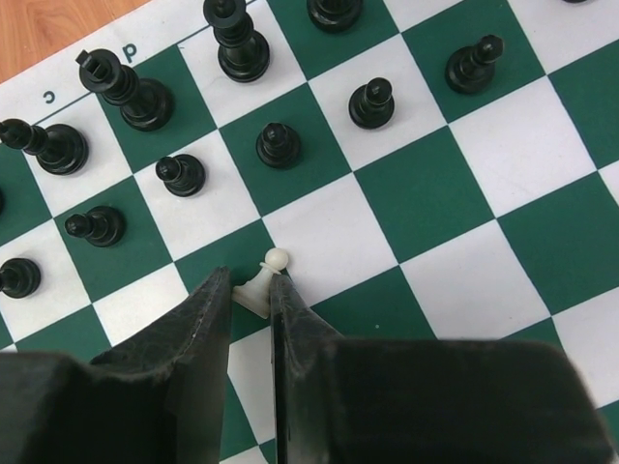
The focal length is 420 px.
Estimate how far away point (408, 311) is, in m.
0.147
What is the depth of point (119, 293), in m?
0.160
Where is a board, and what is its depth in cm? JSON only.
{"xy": [475, 221], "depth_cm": 14.5}
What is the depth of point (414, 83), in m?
0.147
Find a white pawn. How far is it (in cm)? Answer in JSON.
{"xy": [250, 294], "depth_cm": 15.0}
